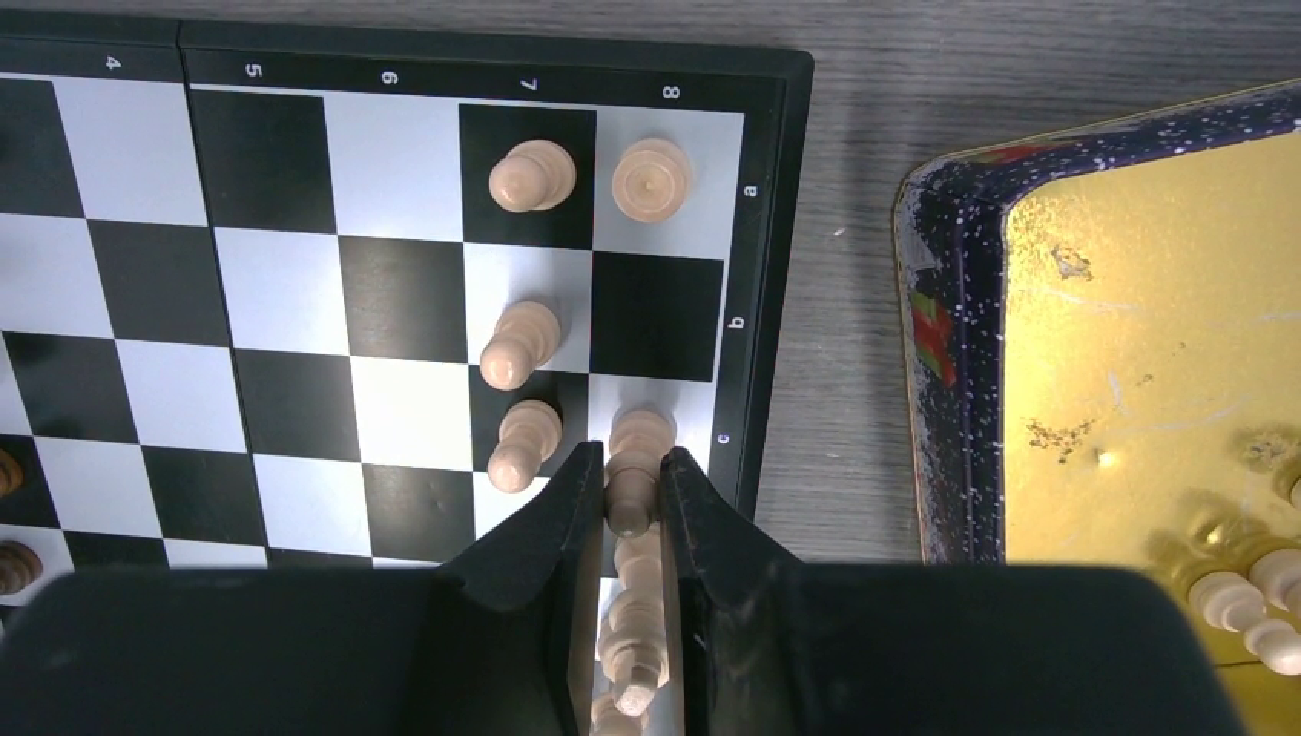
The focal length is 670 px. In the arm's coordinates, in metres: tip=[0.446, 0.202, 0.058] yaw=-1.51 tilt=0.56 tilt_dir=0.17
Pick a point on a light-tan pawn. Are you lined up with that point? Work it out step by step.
Light-tan pawn: at (526, 333)
Spot straight below the gripper: (632, 440)
Error right in the image: about -0.024 m
Error up in the image: about 0.026 m
Image right, in the arm's axes = (cos(yaw), sin(yaw)) = (cos(-1.51), sin(-1.51)) = (0.061, -0.998)
Image up, in the arm's axes = (-sin(yaw), cos(yaw)) = (0.998, 0.061)
Move = error right * image right + error up * image up = -0.024 * (0.061, -0.998) + 0.026 * (0.998, 0.061) = (0.024, 0.026) m
New position = tip + move = (0.446, 0.202) + (0.024, 0.026) = (0.470, 0.228) m
Length of the move = sqrt(0.024^2 + 0.026^2) = 0.035 m
Lined up (within 0.02 m)? 0.035 >= 0.02, so no
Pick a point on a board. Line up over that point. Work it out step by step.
Board: at (269, 261)
Spot straight below the gripper: (632, 440)
Error right in the image: about -0.093 m
Error up in the image: about 0.040 m
Image right, in the arm's axes = (cos(yaw), sin(yaw)) = (cos(-1.51), sin(-1.51)) = (0.061, -0.998)
Image up, in the arm's axes = (-sin(yaw), cos(yaw)) = (0.998, 0.061)
Move = error right * image right + error up * image up = -0.093 * (0.061, -0.998) + 0.040 * (0.998, 0.061) = (0.034, 0.095) m
New position = tip + move = (0.446, 0.202) + (0.034, 0.095) = (0.480, 0.297) m
Length of the move = sqrt(0.034^2 + 0.095^2) = 0.101 m
Lined up before moving (within 0.02 m)? 0.101 >= 0.02, so no
